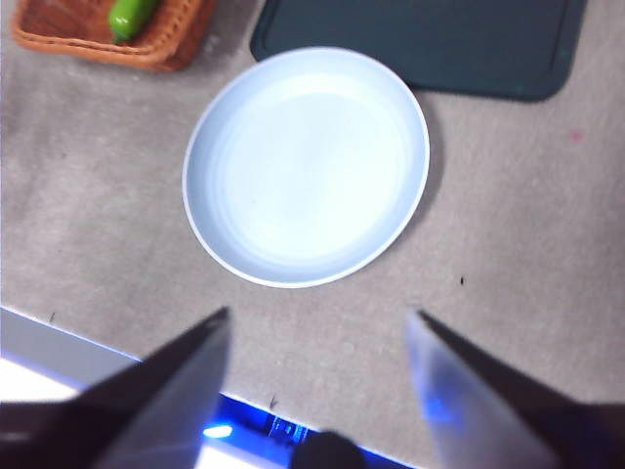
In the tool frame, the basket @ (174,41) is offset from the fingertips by 11.8cm to the left, 8.7cm up and 28.7cm forward.
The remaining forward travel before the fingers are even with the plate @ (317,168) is 25.4cm.
